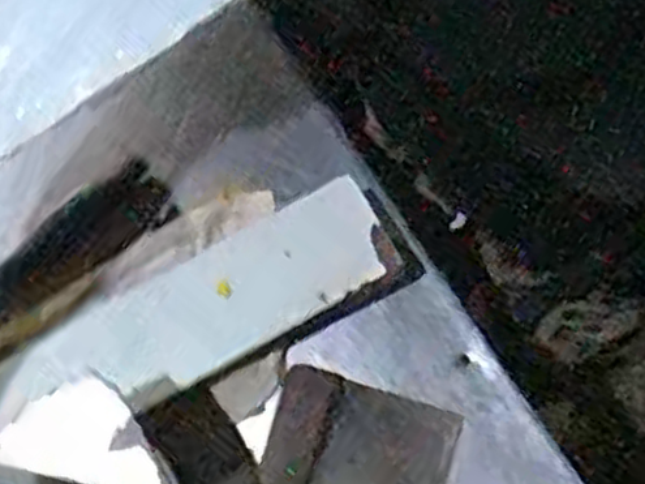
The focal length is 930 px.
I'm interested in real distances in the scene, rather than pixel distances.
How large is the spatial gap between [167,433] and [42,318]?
11.2 centimetres

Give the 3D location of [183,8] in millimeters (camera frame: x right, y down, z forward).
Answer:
(-100, -167, 662)

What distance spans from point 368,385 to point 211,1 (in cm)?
29.3

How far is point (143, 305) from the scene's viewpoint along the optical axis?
581 mm

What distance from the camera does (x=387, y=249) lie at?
0.571 m

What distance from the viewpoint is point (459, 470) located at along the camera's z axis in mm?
587

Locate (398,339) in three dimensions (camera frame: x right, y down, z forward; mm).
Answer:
(49, 63, 606)

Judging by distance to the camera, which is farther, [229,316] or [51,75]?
[51,75]

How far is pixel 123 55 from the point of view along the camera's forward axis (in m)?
0.654

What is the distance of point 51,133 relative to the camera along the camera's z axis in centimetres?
63.4

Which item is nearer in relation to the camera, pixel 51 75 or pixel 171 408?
pixel 171 408

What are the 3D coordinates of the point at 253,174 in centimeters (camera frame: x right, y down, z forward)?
(-4.6, -4.5, 61.9)

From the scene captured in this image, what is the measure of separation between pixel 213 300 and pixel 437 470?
0.176 m

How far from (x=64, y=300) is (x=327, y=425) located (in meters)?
0.187

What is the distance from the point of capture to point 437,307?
1.994 ft

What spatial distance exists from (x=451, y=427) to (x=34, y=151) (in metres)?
0.333

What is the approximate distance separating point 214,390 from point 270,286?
7.4cm

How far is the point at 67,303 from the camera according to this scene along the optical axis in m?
0.596

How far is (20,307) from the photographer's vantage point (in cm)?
60.3

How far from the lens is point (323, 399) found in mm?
596
